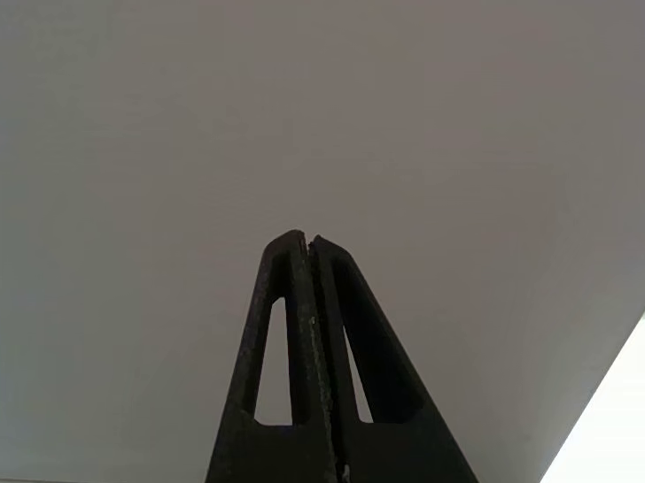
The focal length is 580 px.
Q1. What's the distance to the spot at pixel (601, 402) from the camera position in m? Round it. Answer in JSON.
A1. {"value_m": 1.06}

Q2. I want to know how far the spot at pixel (223, 235) is from the camera. Measure in m. Round it. Answer in JSON.
A2. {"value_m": 0.54}

Q3. Report the depth value at the spot at pixel (314, 84). Measure in m. Round it. Answer in JSON.
A3. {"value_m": 0.46}

Q4. Along the viewing direction, how far away is the spot at pixel (205, 42) in m? Round it. Answer in JSON.
A4. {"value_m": 0.43}

Q5. Which lies at the greater depth: the spot at pixel (58, 287) or the spot at pixel (388, 72)? Answer in JSON.
A5. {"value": "spot at pixel (58, 287)"}

Q6. Quick check: how far is the spot at pixel (223, 235) from the spot at pixel (388, 72) in m? Round it. Answer in JSON.
A6. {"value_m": 0.21}

Q7. What distance separates the spot at pixel (70, 287) from the camera in m? Round it. Answer in JSON.
A7. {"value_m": 0.56}

Q8. What is the Euclidean distance between the spot at pixel (601, 402) and the spot at pixel (58, 287) in m? Round it. Answer in JSON.
A8. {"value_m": 0.94}

